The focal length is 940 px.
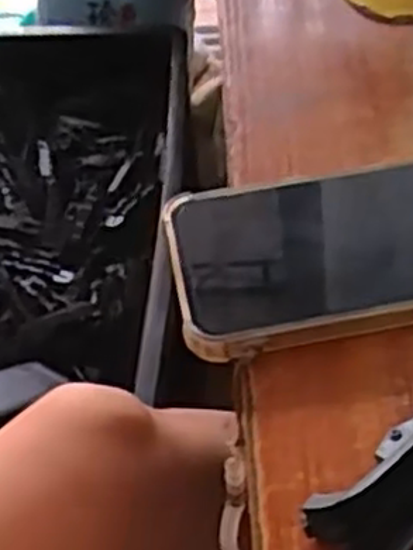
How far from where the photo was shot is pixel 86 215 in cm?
90.6

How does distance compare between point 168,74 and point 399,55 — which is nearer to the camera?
point 399,55

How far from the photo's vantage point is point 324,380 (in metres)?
0.330

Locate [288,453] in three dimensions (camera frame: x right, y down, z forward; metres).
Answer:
(0.027, 0.060, 0.313)

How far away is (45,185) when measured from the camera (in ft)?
3.094

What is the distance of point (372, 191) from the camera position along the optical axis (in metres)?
0.381

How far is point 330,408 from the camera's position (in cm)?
32.3

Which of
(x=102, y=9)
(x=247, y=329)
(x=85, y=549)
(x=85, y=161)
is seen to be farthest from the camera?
(x=102, y=9)

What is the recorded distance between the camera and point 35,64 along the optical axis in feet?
3.408

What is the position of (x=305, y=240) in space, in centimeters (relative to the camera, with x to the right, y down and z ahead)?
(3.8, -1.3, 36.5)

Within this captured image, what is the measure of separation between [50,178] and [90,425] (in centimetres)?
55.9

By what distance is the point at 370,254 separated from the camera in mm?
356

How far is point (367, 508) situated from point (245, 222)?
139 millimetres

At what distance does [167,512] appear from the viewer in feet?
1.377

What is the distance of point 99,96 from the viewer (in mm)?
1031

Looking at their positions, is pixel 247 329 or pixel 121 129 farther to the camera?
pixel 121 129

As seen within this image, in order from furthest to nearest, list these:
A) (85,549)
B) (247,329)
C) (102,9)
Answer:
(102,9) → (85,549) → (247,329)

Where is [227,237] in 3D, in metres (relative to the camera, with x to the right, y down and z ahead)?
(0.008, -0.015, 0.371)

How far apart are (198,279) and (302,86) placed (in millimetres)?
149

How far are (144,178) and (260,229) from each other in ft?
1.881

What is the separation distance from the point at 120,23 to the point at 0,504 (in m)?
0.806

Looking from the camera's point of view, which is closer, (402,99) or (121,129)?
(402,99)

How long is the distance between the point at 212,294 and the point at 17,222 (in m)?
0.587
